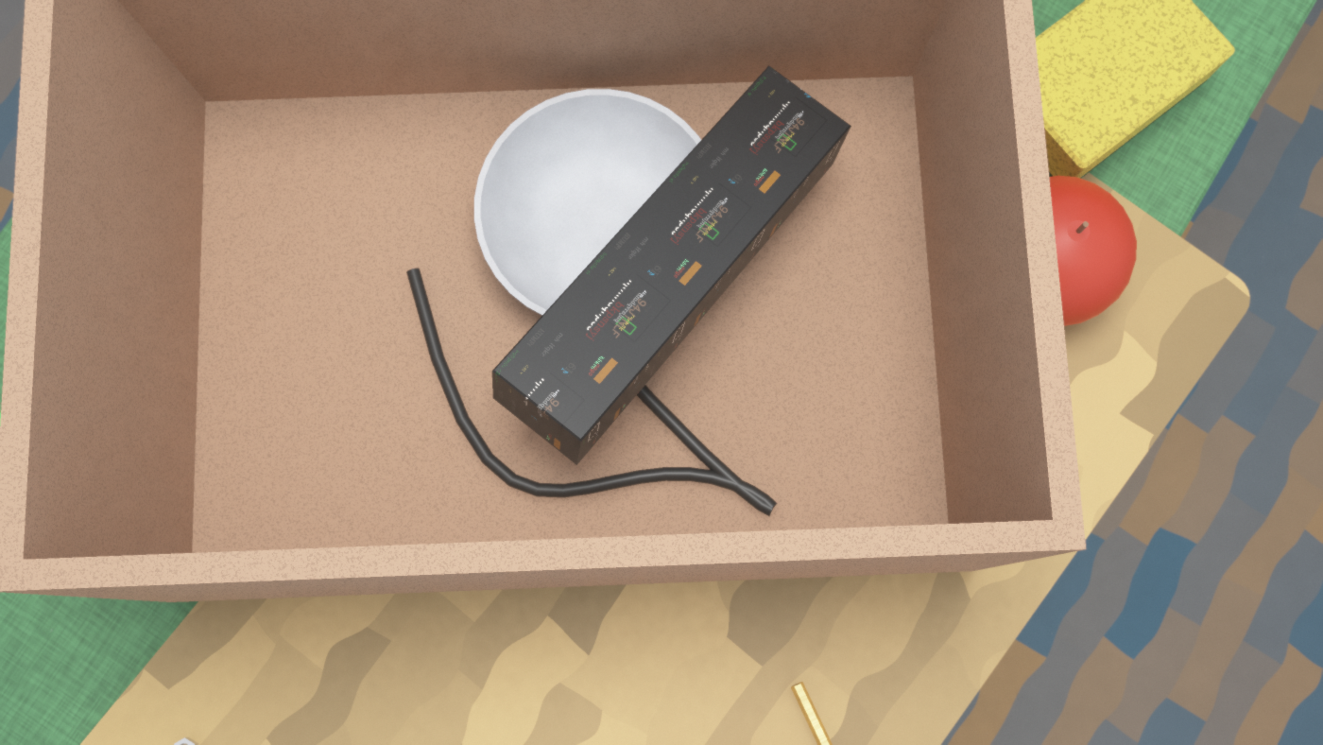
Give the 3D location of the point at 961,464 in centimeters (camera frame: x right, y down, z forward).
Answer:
(13.5, 4.2, 59.5)

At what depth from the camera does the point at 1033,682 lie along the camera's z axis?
52.80 inches

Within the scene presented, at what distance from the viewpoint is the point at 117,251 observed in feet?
1.805

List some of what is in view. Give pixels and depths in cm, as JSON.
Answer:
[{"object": "sponge", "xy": [1119, 74], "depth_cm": 63.4}]

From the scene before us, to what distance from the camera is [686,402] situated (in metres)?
0.638

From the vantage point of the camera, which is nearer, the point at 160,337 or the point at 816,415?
the point at 160,337

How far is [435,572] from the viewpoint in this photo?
18.01 inches

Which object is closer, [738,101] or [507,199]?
[738,101]

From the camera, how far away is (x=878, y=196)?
0.658 m

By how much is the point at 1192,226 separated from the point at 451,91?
102.7cm

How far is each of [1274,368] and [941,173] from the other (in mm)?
951

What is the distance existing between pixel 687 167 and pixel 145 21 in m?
0.247

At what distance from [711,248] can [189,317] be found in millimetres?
257

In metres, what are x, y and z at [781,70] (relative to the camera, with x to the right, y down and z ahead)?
(0.060, -0.150, 0.658)

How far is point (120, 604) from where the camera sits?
626 mm

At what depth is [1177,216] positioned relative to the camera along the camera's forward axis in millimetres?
662

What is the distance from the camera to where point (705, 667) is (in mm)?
617
